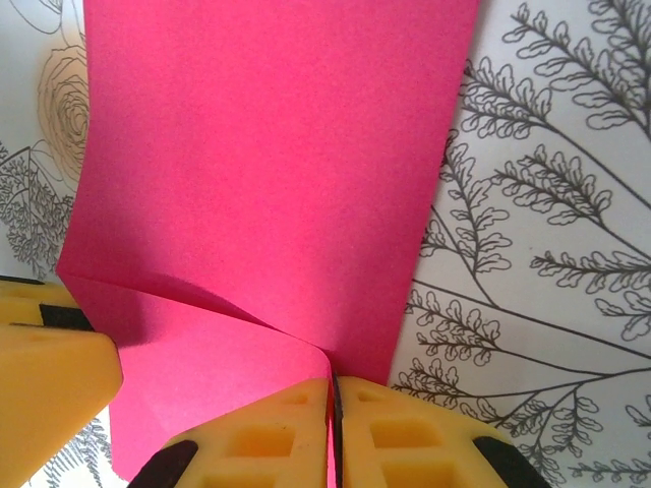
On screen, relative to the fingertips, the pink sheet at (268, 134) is higher.
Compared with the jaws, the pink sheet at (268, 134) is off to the left.
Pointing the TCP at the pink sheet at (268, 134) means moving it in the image up.
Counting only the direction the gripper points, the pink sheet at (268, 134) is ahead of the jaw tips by 1.7cm.
